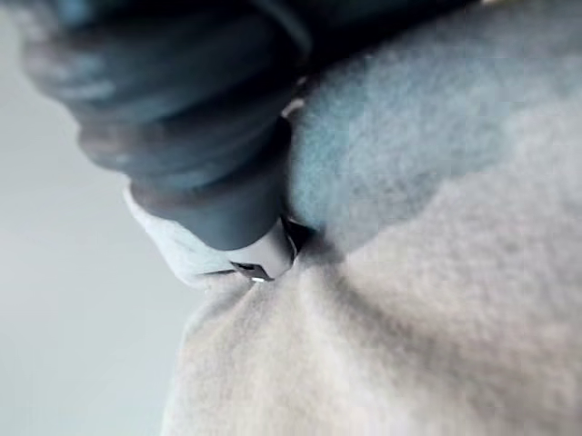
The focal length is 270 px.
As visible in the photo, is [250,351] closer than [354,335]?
No

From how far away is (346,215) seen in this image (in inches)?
3.11

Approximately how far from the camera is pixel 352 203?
3.05 inches

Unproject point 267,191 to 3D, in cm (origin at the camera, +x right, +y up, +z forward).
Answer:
(-0.4, 1.0, 7.5)

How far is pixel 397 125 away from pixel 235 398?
0.101m

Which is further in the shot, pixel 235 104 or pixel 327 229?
pixel 327 229

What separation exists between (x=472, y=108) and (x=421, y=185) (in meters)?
0.020

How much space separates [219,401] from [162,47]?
4.29 inches

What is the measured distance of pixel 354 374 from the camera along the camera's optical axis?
0.067 metres

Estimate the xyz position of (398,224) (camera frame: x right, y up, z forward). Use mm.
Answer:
(29, 1, 68)

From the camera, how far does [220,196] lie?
0.069m

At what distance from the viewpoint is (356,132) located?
73mm

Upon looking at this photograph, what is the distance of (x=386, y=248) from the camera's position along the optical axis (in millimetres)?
70

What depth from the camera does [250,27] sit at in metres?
0.058

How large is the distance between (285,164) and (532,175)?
0.054m

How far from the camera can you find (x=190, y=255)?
12.8cm

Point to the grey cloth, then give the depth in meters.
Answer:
(436, 318), 0.059 meters

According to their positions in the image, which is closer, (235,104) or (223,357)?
(235,104)
